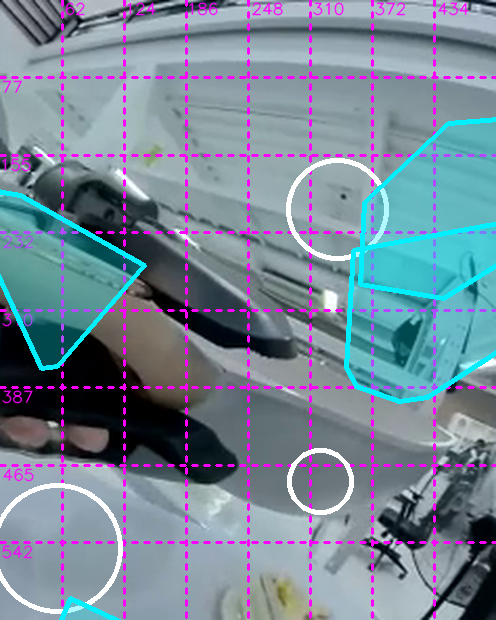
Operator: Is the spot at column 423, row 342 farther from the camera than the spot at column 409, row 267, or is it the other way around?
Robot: spot at column 423, row 342
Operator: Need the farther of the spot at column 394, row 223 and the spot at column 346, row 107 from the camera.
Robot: spot at column 394, row 223
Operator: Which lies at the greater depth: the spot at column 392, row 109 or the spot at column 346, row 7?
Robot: spot at column 392, row 109
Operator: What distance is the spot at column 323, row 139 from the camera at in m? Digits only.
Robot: 2.25
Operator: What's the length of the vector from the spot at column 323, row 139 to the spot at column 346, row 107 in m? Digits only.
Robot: 0.50
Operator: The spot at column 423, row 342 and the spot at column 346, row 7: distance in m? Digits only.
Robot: 1.74
